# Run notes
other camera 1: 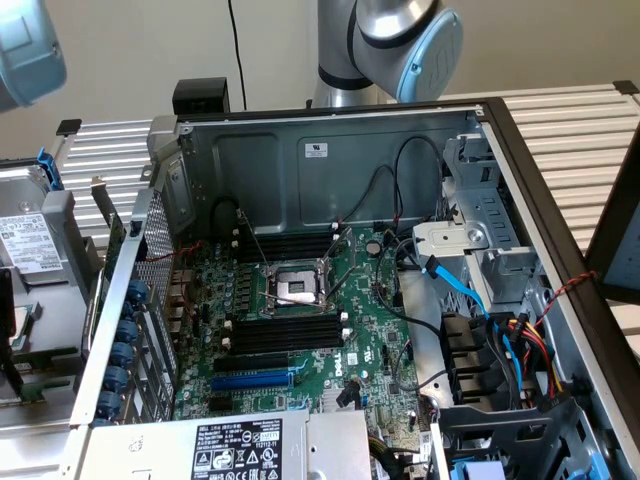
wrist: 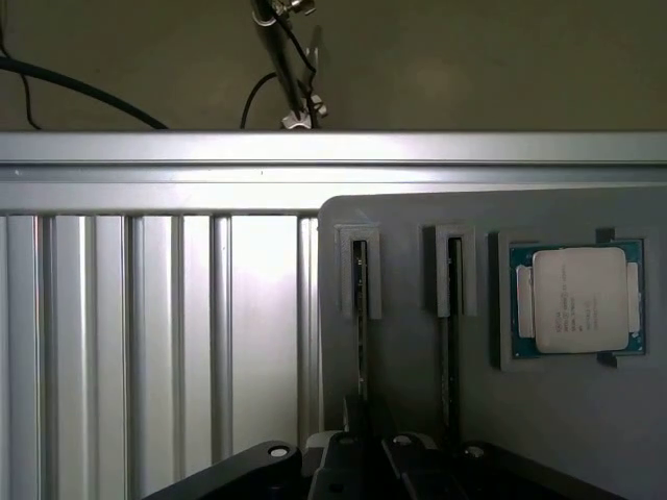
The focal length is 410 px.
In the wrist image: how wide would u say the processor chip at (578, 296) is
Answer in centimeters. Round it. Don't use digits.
four centimetres

